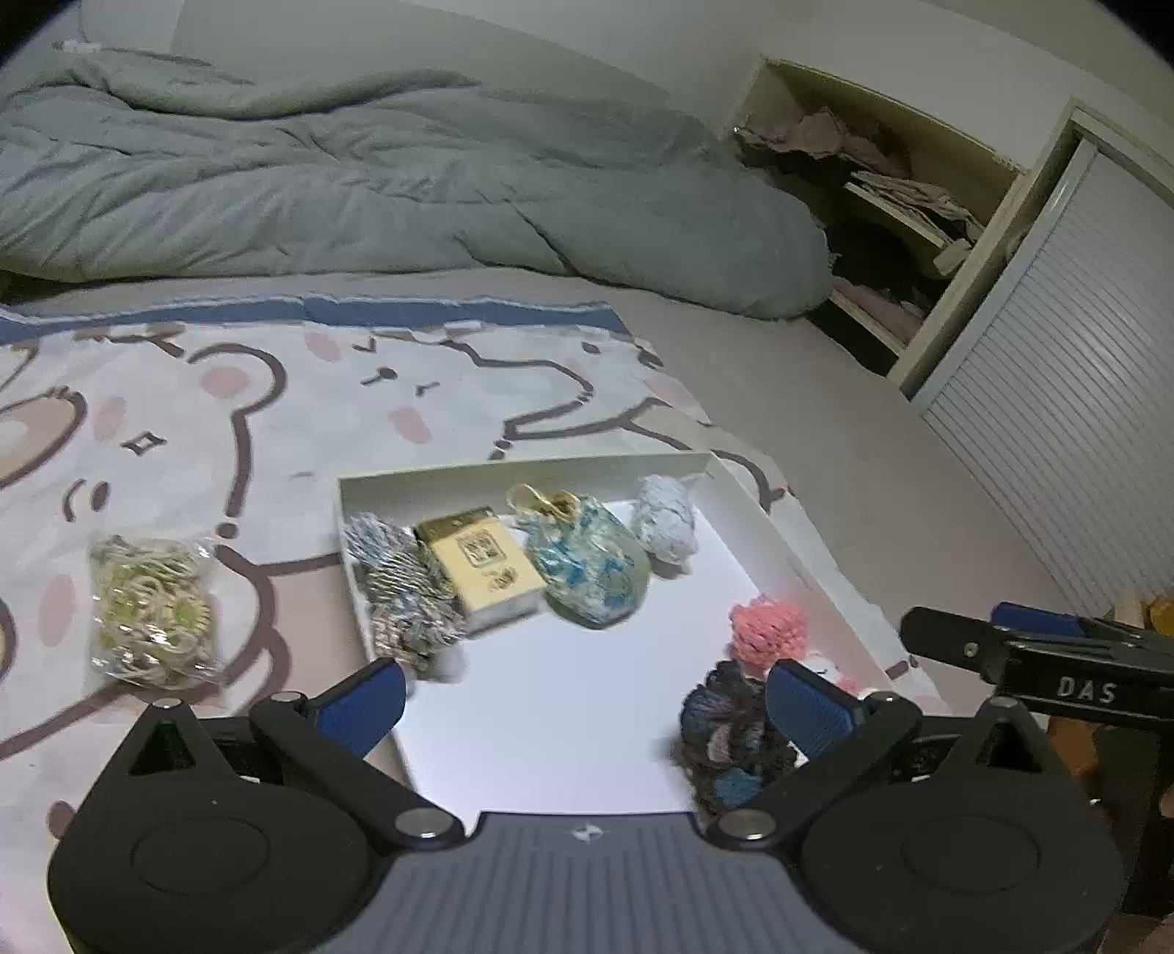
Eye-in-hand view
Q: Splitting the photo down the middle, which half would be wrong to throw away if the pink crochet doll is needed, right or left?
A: right
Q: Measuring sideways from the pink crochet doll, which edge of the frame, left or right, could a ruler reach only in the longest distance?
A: left
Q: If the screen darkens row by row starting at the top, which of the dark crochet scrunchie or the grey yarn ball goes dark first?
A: the grey yarn ball
